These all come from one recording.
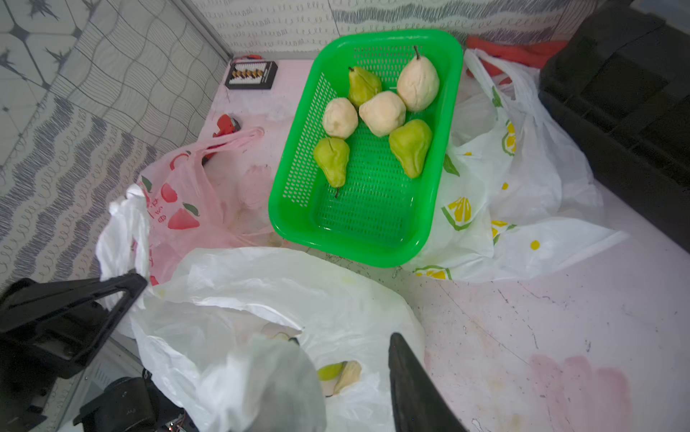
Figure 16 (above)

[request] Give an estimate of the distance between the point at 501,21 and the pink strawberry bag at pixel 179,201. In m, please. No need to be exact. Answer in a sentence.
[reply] The distance is about 0.67 m.
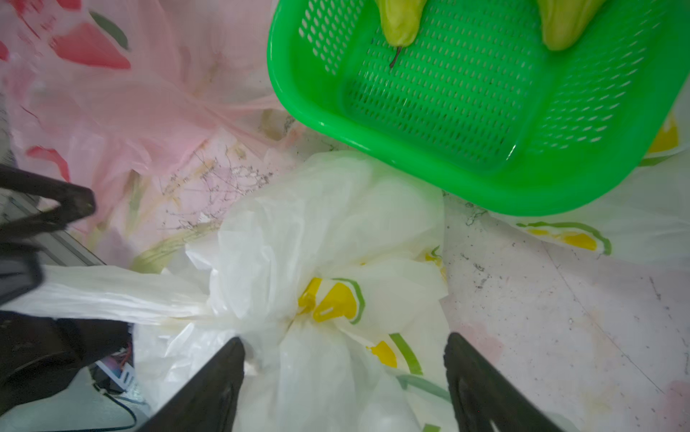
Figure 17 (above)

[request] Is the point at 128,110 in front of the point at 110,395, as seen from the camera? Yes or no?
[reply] Yes
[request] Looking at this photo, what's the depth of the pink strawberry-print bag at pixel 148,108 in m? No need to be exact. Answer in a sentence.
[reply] It's about 0.25 m away.
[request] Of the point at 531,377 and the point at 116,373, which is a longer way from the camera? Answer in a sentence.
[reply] It's the point at 116,373.
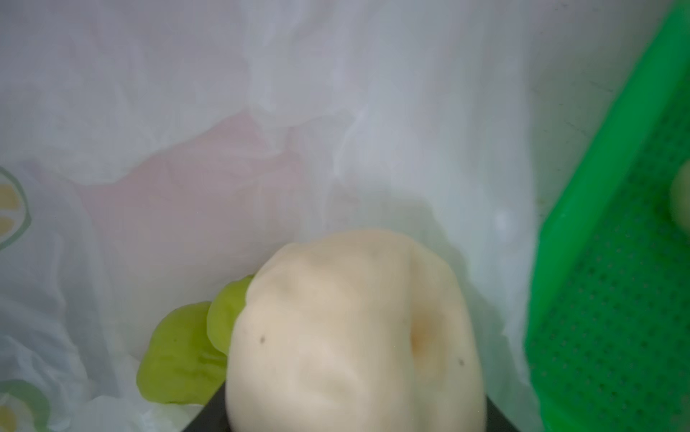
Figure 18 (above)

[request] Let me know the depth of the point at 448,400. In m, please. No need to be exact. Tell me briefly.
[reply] 0.06 m or so.
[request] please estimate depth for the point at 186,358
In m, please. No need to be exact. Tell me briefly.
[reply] Somewhere near 0.17 m.
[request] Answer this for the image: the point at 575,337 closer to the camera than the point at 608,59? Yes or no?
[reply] Yes
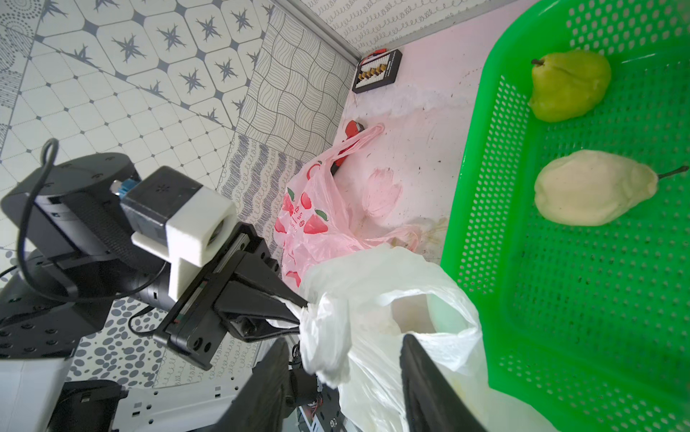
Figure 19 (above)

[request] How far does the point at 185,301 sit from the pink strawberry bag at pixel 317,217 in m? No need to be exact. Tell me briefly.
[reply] 0.33 m or so.
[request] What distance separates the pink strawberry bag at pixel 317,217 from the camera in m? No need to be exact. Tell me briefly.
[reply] About 0.50 m.
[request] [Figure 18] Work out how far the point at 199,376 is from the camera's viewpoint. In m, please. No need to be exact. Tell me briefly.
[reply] 0.17 m.
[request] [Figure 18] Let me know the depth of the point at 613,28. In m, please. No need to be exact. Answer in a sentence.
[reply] The camera is 0.20 m from the point at 613,28.
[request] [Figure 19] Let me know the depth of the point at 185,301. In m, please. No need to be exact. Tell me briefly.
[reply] Roughly 0.18 m.
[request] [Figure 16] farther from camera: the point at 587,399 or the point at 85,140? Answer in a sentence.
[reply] It's the point at 85,140.
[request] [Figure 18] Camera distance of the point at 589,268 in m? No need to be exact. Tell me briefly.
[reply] 0.17 m, roughly.
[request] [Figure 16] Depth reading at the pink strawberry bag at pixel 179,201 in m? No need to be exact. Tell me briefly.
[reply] Approximately 0.46 m.
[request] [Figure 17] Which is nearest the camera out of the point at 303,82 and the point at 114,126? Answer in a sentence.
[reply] The point at 303,82 is the nearer one.
